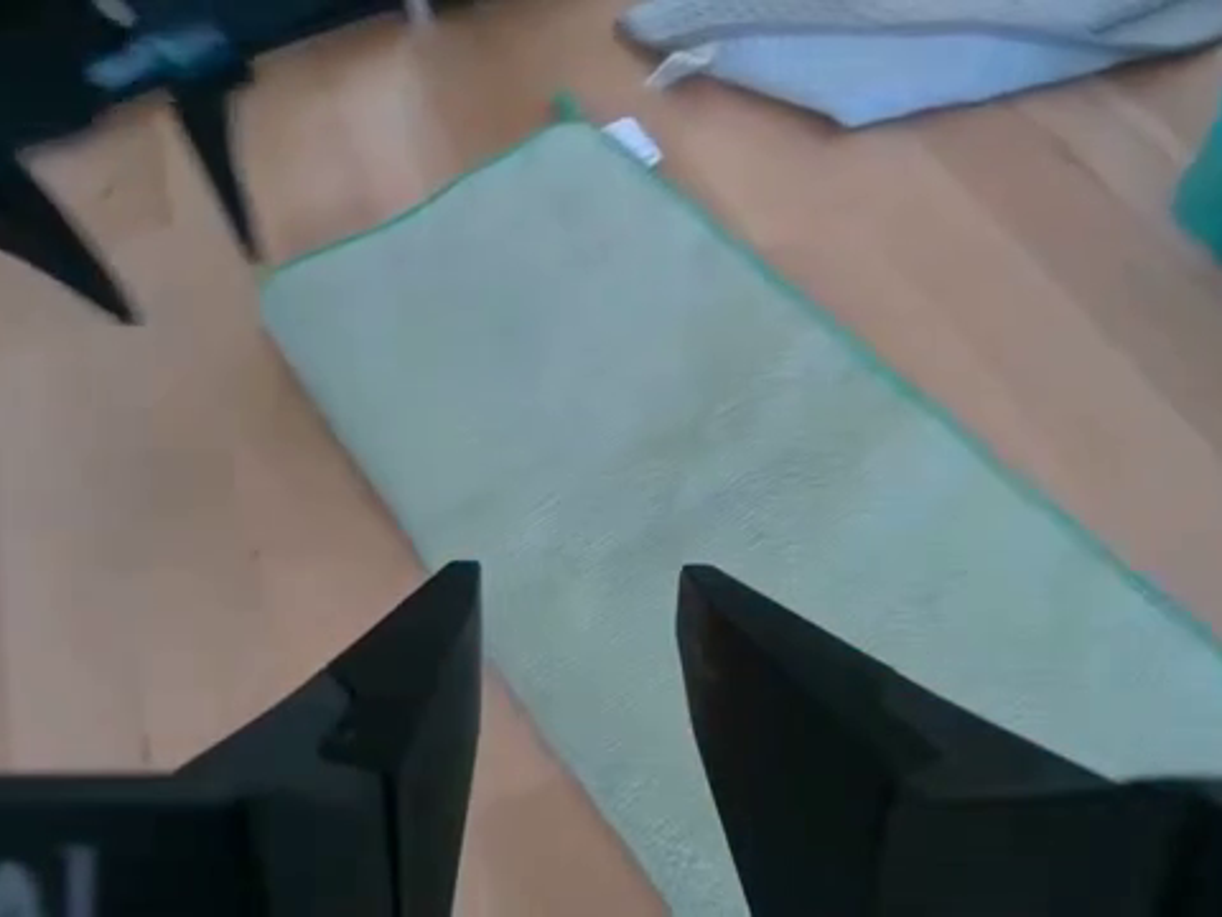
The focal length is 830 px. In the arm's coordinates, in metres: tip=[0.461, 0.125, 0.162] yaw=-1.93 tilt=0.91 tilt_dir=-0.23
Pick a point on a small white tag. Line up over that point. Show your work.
Small white tag: at (625, 128)
Going straight down, the gripper lands at: (642, 796)
Error right in the image ≈ 0.016 m, after correcting for the viewing angle (in raw pixels, the point is left of the landing spot)
Error up in the image ≈ 0.296 m
Image right, in the arm's axes = (cos(yaw), sin(yaw)) = (cos(-1.93), sin(-1.93)) = (-0.352, -0.936)
Image up, in the arm's axes = (-sin(yaw), cos(yaw)) = (0.936, -0.352)
Move = error right * image right + error up * image up = 0.016 * (-0.352, -0.936) + 0.296 * (0.936, -0.352) = (0.271, -0.119) m
Goal = tip + move = (0.461, 0.125) + (0.271, -0.119) = (0.732, 0.006) m
Distance to move = sqrt(0.271^2 + (-0.119)^2) = 0.296 m
Already lined up (within 0.02 m)? 0.296 >= 0.02, so no
